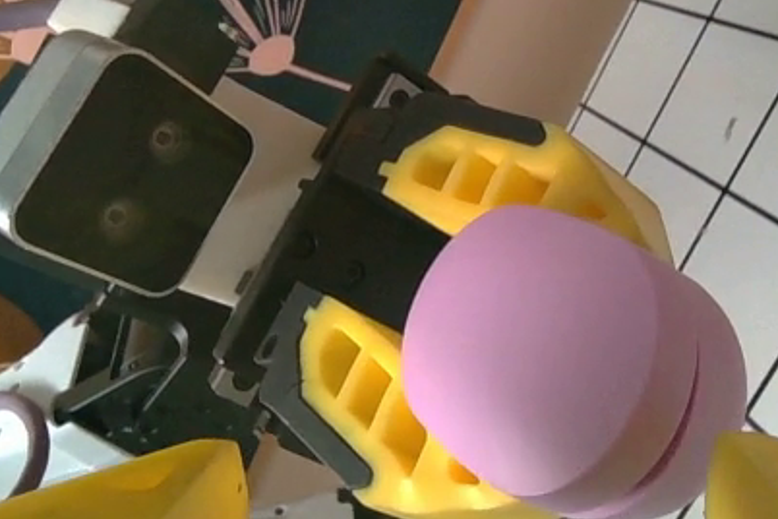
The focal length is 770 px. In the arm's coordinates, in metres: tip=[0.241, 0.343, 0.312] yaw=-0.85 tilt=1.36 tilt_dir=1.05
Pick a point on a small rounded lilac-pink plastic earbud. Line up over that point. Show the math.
Small rounded lilac-pink plastic earbud: at (571, 368)
Going straight down, the gripper lands at: (593, 503)
Gap right in the picture: about 0.005 m, after correcting for the viewing angle (in raw pixels, the point is left of the landing spot)
Gap up in the picture: about 0.017 m
Picture right, in the arm's axes = (cos(yaw), sin(yaw)) = (cos(-0.85), sin(-0.85)) = (0.660, -0.751)
Picture up, in the arm's axes = (-sin(yaw), cos(yaw)) = (0.751, 0.660)
Move = gap right * picture right + gap up * picture up = 0.005 * (0.660, -0.751) + 0.017 * (0.751, 0.660) = (0.016, 0.007) m
Goal = tip + move = (0.241, 0.343) + (0.016, 0.007) = (0.257, 0.350) m
Distance to move = sqrt(0.016^2 + 0.007^2) = 0.017 m
Lined up before moving (within 0.02 m)? 0.017 < 0.02, so yes
